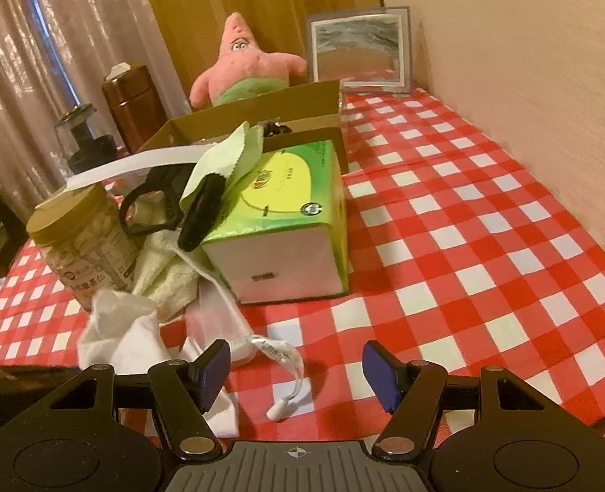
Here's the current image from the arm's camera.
Q1. Estimate how far from the lens the spot at pixel (370, 74) is. Measure in cm. Tell me briefly.
A1. Roughly 58.1 cm.

Q2. The spot at pixel (528, 222) and the spot at pixel (363, 22): which one is nearer to the camera? Answer in a sentence.
A2. The spot at pixel (528, 222) is closer to the camera.

Q3. Estimate how far the spot at pixel (53, 335) lies from the spot at pixel (167, 127) in the physical scene. Measure in cm. Answer in a sentence.
A3. It's about 42.9 cm.

Q4. For my depth test, please say which of the spot at pixel (53, 335) and the spot at pixel (88, 199) is the farther object. Answer in a sentence.
A4. That would be the spot at pixel (53, 335).

Q5. Would the spot at pixel (167, 127) be more than 30 cm from the camera in this shot? Write 1 for yes and 0 for no.
A5. 1

Q6. 20 cm: is the spot at pixel (183, 257) farther than that from the camera? Write 1 for yes and 0 for no.
A6. 1

Q7. Between the spot at pixel (363, 22) and the spot at pixel (370, 74), what's the distance? Measure in cm. Answer in a sentence.
A7. The distance is about 10.7 cm.

